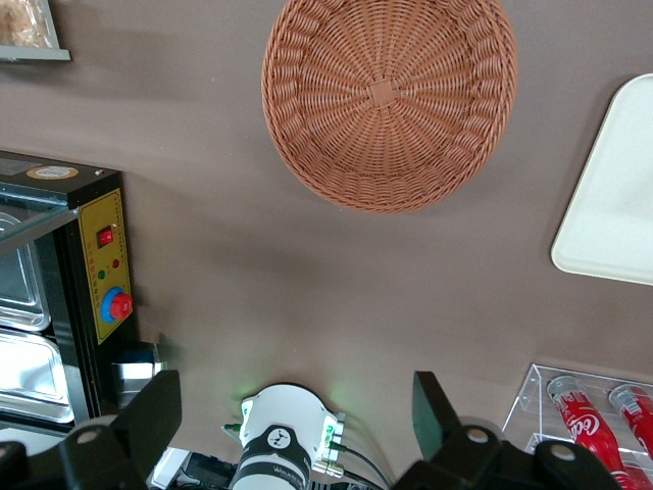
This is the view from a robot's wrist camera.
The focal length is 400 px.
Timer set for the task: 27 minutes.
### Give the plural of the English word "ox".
Oxen

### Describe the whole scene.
A round wicker basket and a white tray with rounded corners lie on a plain brownish-grey surface. A black machine with a yellow control panel is on the left, and red-labelled Coca-Cola bottles sit in a clear container at the lower right. Part of a white robot arm and black gripper parts show along the bottom edge.

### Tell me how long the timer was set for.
27 minutes

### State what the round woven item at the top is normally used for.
It is normally used for holding or serving food such as bread or fruit.

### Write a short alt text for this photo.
Robot workspace with basket, tray, machine and cola bottles

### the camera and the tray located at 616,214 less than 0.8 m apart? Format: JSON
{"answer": true}

